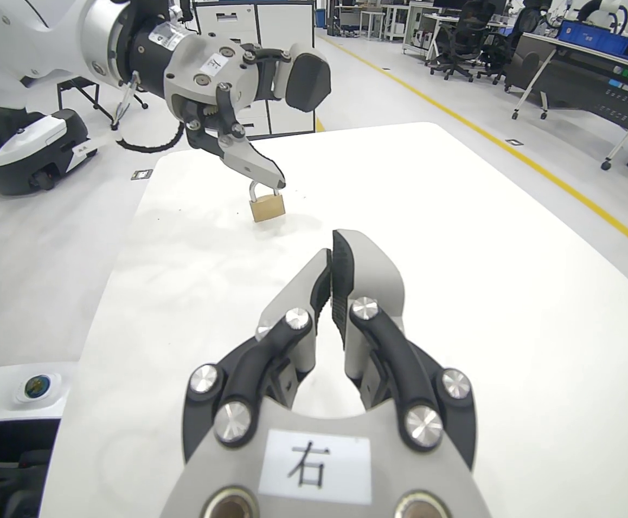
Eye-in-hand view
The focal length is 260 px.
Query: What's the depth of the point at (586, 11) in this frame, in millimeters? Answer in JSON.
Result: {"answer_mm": 2045}
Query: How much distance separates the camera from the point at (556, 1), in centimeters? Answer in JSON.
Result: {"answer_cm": 248.3}
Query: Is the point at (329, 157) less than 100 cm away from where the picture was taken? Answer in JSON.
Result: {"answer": true}
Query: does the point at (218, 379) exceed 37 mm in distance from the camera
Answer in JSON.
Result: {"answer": true}
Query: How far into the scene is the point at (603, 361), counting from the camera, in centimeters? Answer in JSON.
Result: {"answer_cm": 21.1}
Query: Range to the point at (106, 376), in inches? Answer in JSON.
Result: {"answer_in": 9.1}
